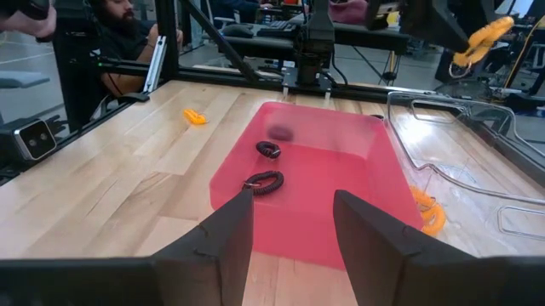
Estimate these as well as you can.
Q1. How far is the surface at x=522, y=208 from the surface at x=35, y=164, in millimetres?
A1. 657 millimetres

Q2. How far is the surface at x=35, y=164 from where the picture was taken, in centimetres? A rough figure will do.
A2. 37 centimetres

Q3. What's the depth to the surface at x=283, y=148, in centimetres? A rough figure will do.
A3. 45 centimetres

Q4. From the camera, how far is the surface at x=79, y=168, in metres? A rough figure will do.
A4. 0.37 metres

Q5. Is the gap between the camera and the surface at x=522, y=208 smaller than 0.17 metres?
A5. no

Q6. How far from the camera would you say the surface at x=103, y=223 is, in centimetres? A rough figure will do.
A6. 29 centimetres

